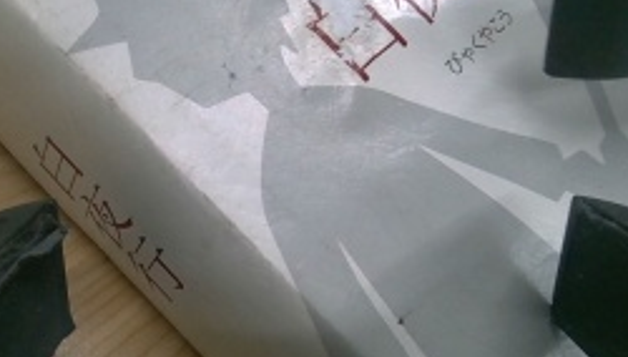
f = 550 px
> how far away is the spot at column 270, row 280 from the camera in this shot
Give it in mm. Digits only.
81
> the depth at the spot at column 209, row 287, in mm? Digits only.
87
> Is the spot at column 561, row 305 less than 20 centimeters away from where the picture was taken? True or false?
True.
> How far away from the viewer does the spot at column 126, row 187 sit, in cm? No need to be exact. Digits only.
9
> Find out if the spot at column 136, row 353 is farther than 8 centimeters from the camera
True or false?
True.
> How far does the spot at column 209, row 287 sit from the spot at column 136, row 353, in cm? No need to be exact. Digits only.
3
